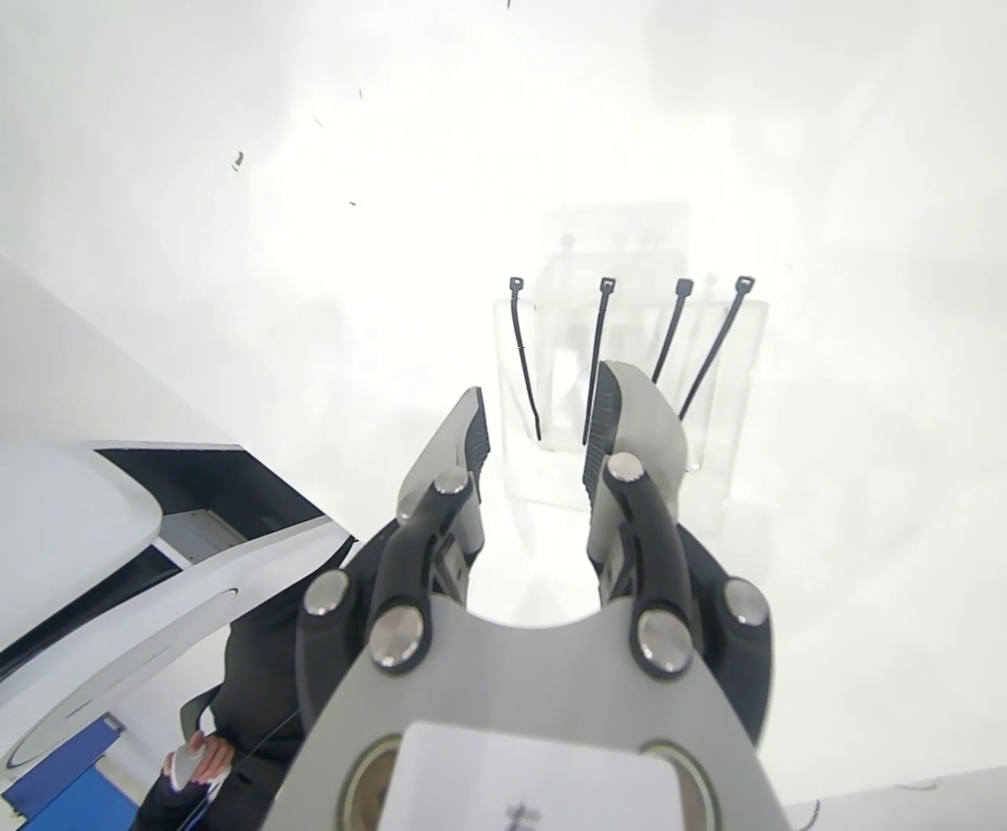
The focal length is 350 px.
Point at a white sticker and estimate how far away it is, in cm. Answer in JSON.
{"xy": [456, 777], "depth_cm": 4.2}
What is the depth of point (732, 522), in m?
0.18
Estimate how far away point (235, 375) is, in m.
0.26
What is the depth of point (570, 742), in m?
0.05
